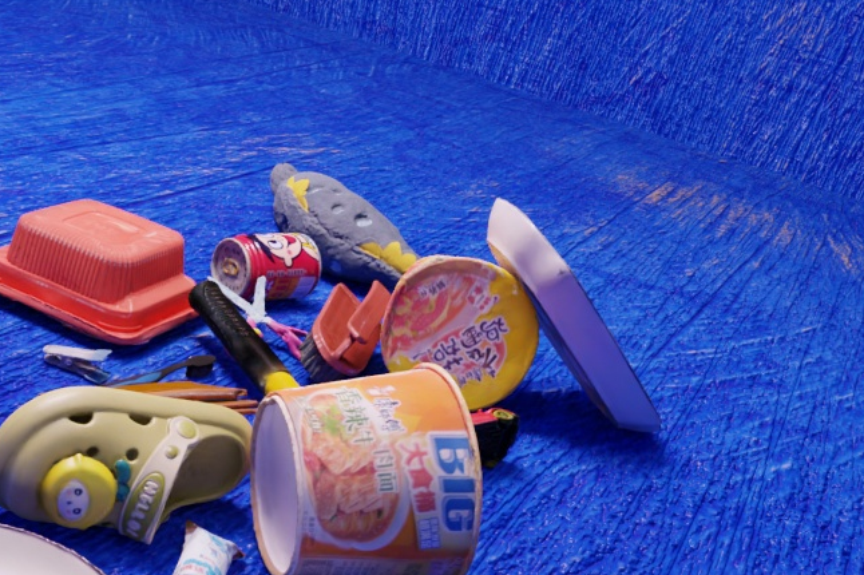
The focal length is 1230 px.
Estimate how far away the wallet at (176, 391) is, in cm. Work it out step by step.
Edges: (118, 386), (255, 411)
True size parallel to the image plane ≈ 10.2 cm
Size in pixels = √((255 - 118)² + (411 - 386)²) = 139 px
Depth = focal length · true size / size in pixels = 1230 · 10.2 / 139 = 90.3 cm
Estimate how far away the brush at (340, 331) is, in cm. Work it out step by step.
Edges: (375, 280), (323, 382)
True size parallel to the image plane ≈ 10.2 cm
Size in pixels = √((375 - 323)² + (382 - 280)²) = 114 px
Depth = focal length · true size / size in pixels = 1230 · 10.2 / 114 = 110.1 cm
